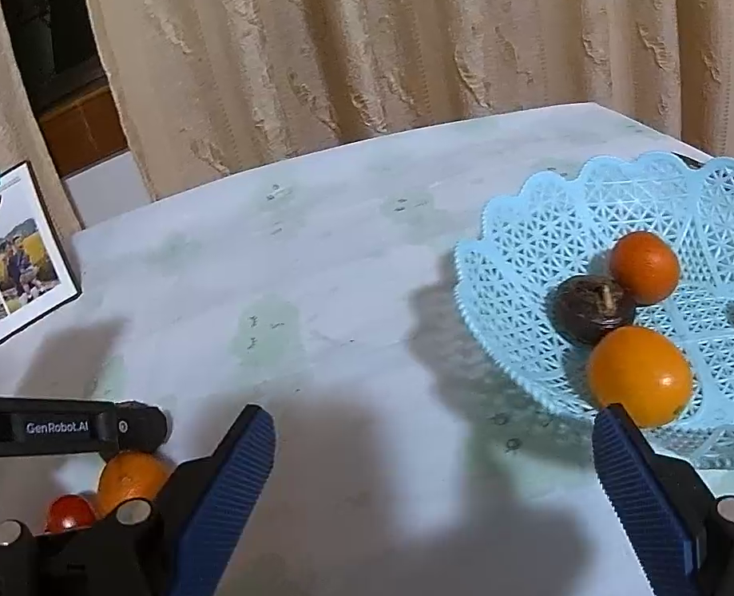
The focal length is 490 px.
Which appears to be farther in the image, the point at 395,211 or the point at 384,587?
the point at 395,211

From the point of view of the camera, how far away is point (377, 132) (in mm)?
643

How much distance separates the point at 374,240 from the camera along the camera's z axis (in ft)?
1.14

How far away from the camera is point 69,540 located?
71mm

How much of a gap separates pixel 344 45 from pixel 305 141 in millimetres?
197

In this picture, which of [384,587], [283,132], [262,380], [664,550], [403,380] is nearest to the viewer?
[664,550]

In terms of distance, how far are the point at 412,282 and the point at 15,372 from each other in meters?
0.34

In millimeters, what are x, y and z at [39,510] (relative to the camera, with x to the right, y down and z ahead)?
(-186, 117, 210)

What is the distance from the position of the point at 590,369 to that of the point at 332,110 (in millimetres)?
655

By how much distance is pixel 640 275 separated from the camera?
205 millimetres

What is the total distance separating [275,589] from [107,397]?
7.18 inches

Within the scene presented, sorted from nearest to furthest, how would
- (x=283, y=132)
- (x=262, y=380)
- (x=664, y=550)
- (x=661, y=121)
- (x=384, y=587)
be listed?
1. (x=664, y=550)
2. (x=384, y=587)
3. (x=262, y=380)
4. (x=283, y=132)
5. (x=661, y=121)

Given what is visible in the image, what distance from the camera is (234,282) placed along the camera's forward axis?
13.82 inches

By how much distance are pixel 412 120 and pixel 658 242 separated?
0.60m

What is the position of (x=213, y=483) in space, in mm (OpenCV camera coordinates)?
(-29, 35, 85)

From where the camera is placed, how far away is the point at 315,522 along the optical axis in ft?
0.59

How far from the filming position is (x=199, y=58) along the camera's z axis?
61.3 cm

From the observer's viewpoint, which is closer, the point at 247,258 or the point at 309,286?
the point at 309,286

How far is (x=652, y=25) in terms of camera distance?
0.62 m

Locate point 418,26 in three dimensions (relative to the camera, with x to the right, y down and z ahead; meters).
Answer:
(0.067, -0.399, 0.642)

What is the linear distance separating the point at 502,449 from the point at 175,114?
2.204ft

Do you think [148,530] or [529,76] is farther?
[529,76]

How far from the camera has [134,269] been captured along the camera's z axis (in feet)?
1.38
